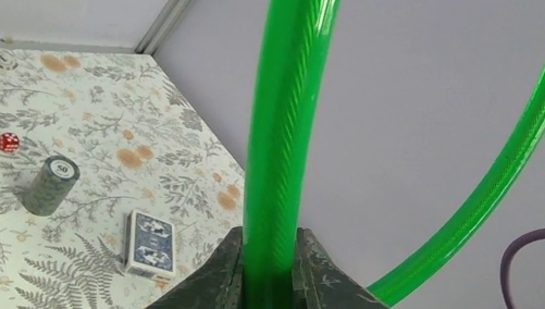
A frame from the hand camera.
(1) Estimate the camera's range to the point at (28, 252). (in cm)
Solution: 50.7
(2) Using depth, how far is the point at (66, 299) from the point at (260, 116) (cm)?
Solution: 49.1
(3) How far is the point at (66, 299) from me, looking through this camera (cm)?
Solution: 49.8
